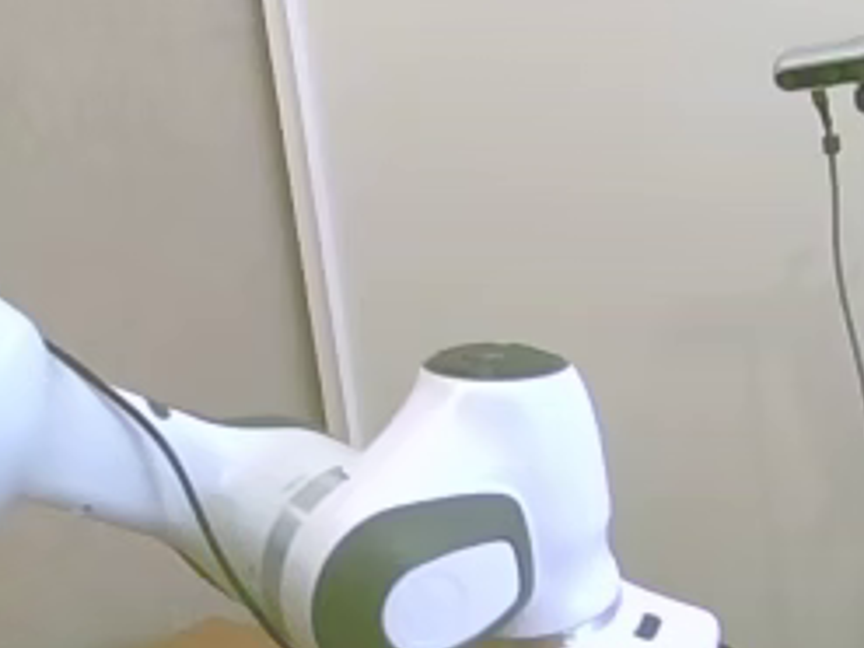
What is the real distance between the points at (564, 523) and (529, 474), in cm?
3.2
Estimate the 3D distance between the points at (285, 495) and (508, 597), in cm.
11.4
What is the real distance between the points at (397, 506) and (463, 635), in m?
0.066
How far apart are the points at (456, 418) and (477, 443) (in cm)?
1.5
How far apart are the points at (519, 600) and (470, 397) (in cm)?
9.4
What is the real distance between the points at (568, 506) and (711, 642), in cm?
11.0
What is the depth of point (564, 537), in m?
0.654
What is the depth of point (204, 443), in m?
0.674
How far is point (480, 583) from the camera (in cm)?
61.6
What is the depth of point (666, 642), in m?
0.685
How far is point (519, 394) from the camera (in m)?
0.630
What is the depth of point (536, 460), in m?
0.637
